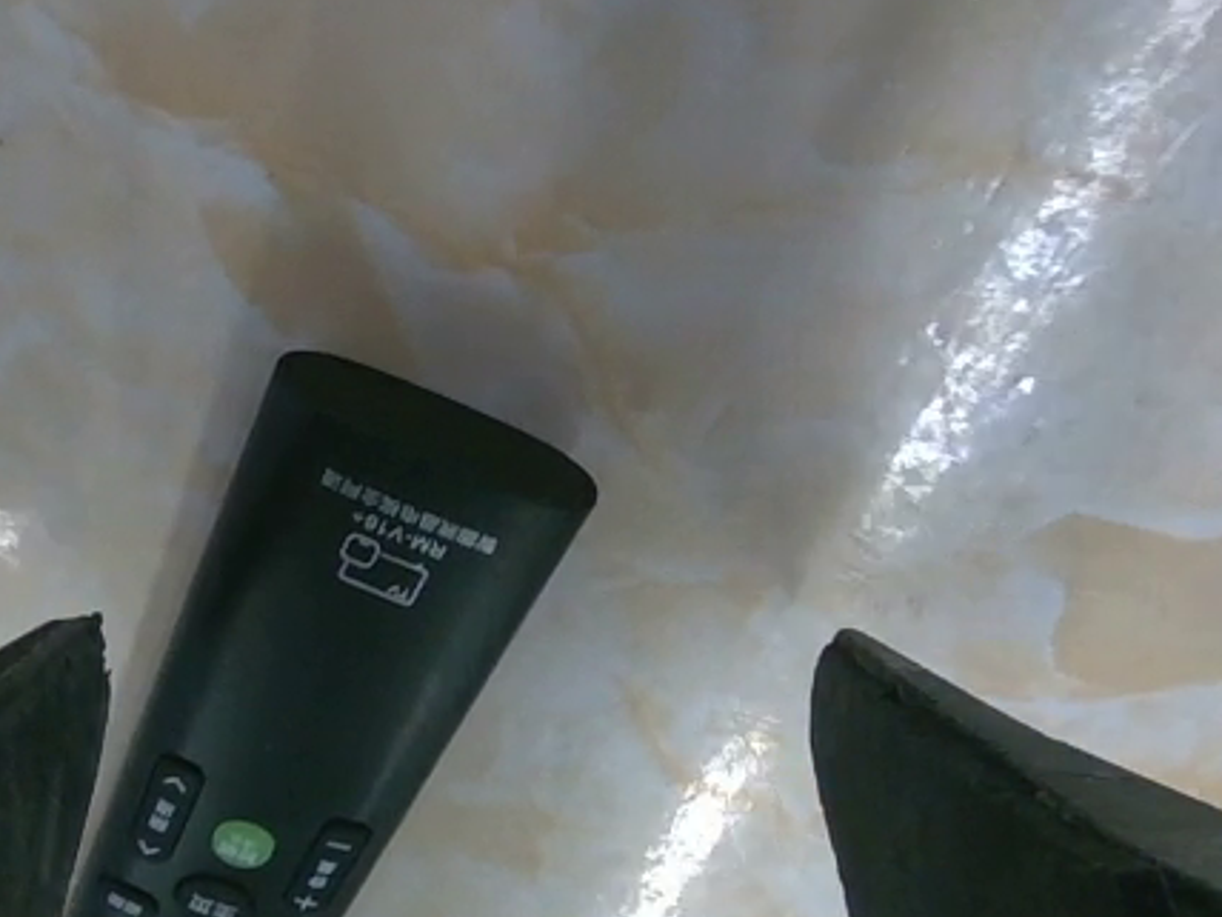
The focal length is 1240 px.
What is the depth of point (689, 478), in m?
0.15
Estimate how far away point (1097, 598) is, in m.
0.15
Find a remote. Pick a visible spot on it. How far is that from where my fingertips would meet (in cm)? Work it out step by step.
Where the fingertips would meet: pixel (445, 663), depth: about 14.9 cm
Remote: pixel (404, 509), depth: about 13.9 cm
Ahead = object depth - fingertip depth = 13.9 - 14.9 = -1.0 cm
Right of the fingertips: about -0.5 cm
Down from the fingertips: about -1.9 cm
Straight-line distance = sqrt(ahead^2 + right^2 + down^2) = sqrt((-1.0)^2 + (-0.5)^2 + (-1.9)^2) = 2.2 cm
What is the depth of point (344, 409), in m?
0.14
